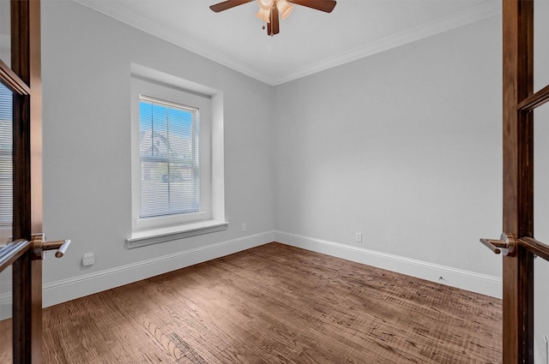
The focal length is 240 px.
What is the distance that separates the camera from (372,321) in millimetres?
1816

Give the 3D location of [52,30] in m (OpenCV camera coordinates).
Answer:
(-1.81, -1.24, 1.99)

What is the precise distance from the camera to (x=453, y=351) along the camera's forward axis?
150 cm

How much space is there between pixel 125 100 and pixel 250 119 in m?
1.66

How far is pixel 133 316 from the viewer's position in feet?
6.16

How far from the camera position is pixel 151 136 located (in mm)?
2920

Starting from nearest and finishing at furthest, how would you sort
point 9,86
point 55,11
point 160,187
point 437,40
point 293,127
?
point 9,86, point 55,11, point 437,40, point 160,187, point 293,127

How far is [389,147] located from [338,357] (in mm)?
2202

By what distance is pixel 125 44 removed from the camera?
241cm

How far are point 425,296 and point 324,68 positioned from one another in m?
2.91

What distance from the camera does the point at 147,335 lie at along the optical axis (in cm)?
166

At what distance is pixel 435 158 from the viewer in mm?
2512

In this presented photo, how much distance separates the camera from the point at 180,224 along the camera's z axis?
3.15 m

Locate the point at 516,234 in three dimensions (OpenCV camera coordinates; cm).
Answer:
(66, 14, 67)

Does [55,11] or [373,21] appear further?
[373,21]

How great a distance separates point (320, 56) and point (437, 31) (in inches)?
50.7

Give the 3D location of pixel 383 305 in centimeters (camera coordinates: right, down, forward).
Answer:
(92, 104, 205)

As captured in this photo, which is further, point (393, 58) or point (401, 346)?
point (393, 58)

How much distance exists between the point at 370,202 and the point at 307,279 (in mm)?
1207

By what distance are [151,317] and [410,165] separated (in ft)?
9.30

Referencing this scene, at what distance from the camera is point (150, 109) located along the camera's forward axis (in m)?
2.92

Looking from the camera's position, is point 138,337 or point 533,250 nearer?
point 533,250

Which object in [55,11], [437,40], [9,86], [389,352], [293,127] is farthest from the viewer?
[293,127]
